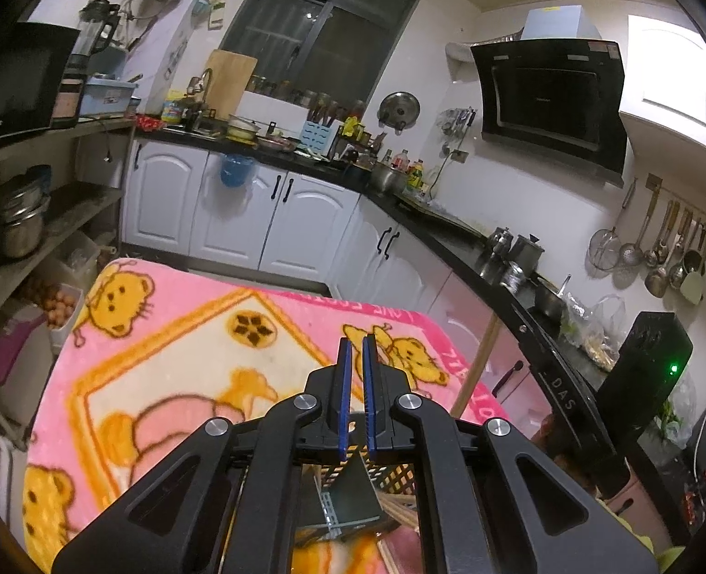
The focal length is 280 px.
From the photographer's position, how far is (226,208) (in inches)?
51.13

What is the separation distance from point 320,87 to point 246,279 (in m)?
1.403

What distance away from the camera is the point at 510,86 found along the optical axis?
3.237 feet

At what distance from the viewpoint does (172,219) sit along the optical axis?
1228 mm

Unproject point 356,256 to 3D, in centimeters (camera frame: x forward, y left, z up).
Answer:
(141.7, -2.0, 15.6)

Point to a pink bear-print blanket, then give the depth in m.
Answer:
(170,336), 0.368 m

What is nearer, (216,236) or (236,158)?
(236,158)

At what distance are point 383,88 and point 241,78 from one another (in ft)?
3.222

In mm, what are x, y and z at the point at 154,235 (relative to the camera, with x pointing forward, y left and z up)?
(1235, 1070, 272)

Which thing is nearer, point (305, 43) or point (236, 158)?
point (236, 158)

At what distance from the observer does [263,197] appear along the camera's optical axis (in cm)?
132.9

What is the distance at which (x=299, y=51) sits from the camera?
1.445 metres

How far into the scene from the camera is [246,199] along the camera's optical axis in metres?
1.305

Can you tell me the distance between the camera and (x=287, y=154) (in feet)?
4.580

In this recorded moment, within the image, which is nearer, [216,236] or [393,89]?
[216,236]

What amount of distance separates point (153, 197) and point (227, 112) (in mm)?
745

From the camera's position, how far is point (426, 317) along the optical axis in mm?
772

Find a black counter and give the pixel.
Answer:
[450,236]
